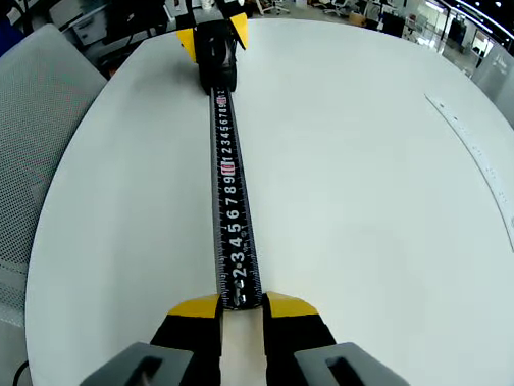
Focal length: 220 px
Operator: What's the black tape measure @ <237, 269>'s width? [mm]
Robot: 22 millimetres
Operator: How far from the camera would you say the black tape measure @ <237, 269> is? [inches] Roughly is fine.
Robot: 5 inches
